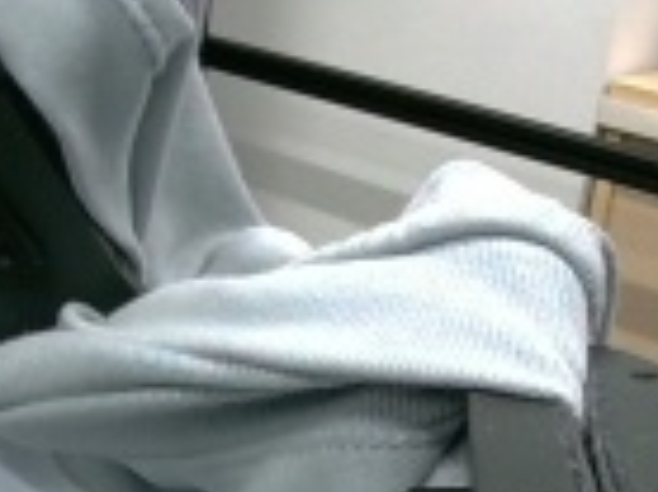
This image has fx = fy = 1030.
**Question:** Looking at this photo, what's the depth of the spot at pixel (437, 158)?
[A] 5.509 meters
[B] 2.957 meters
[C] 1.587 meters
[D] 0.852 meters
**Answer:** [C] 1.587 meters

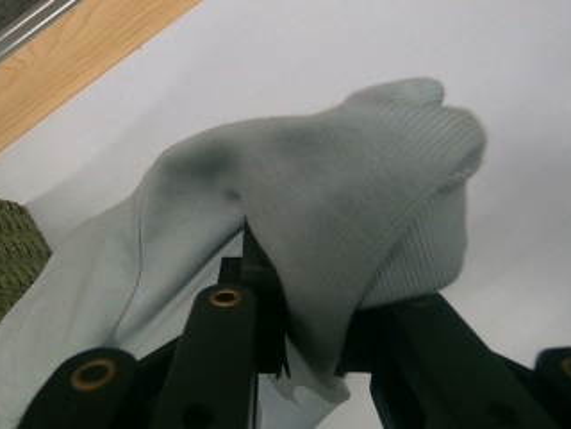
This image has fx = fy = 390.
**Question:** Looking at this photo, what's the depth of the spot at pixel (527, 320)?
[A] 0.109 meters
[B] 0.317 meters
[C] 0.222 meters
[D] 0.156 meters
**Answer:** [B] 0.317 meters

